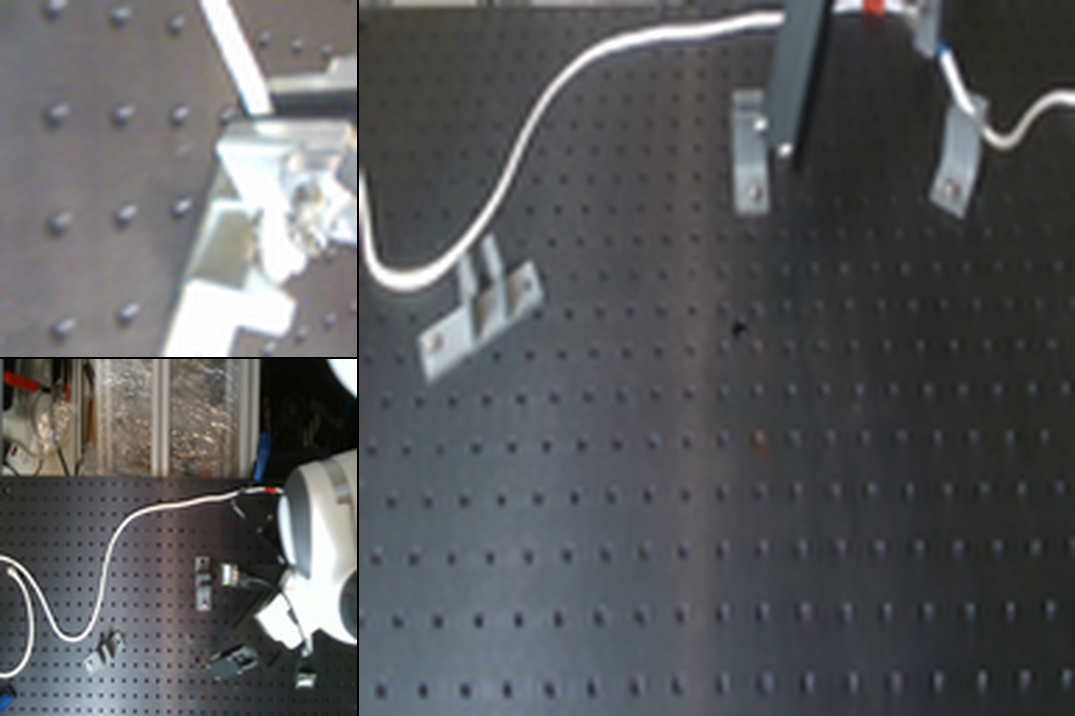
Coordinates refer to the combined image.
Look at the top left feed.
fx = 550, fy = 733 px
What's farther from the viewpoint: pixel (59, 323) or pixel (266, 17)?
Pixel (266, 17)
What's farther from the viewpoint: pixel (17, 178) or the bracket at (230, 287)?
The bracket at (230, 287)
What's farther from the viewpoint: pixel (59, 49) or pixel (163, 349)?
Pixel (163, 349)
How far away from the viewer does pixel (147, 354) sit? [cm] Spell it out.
Nineteen centimetres
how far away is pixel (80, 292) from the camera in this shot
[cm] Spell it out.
Seventeen centimetres
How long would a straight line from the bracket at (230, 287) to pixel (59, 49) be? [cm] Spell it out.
Eight centimetres
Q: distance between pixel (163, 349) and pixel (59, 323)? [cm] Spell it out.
Four centimetres
